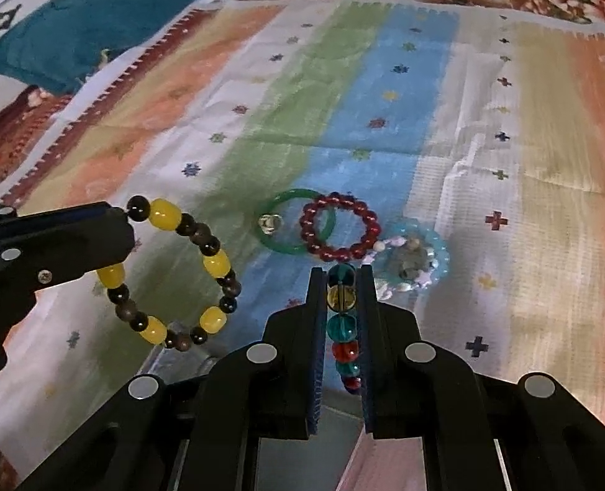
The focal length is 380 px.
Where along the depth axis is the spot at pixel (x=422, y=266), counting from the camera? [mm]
293mm
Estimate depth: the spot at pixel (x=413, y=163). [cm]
35.4cm
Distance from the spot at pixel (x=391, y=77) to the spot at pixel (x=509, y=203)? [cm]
24.2cm
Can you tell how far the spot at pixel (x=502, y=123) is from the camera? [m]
0.359m
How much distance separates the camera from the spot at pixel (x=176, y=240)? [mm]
358mm
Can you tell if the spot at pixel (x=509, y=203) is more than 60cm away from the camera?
nope
